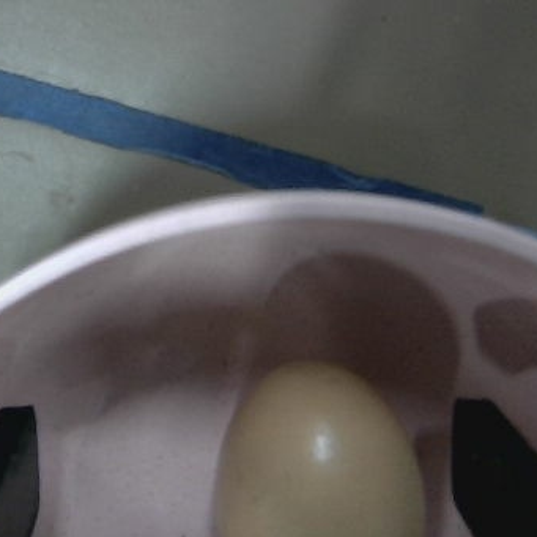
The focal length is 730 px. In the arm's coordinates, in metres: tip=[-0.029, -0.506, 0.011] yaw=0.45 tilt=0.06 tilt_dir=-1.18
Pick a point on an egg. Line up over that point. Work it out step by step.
Egg: at (317, 463)
Spot straight below the gripper: (240, 427)
Gap right in the image: about 0.014 m
Gap up in the image: about 0.002 m
Image right, in the arm's axes = (cos(yaw), sin(yaw)) = (cos(0.45), sin(0.45)) = (0.900, 0.435)
Image up, in the arm's axes = (-sin(yaw), cos(yaw)) = (-0.435, 0.900)
Move = gap right * image right + gap up * image up = 0.014 * (0.900, 0.435) + 0.002 * (-0.435, 0.900) = (0.012, 0.008) m
New position = tip + move = (-0.029, -0.506) + (0.012, 0.008) = (-0.017, -0.498) m
Distance to move = sqrt(0.012^2 + 0.008^2) = 0.014 m
Lined up already (within 0.02 m)? 0.014 < 0.02, so yes
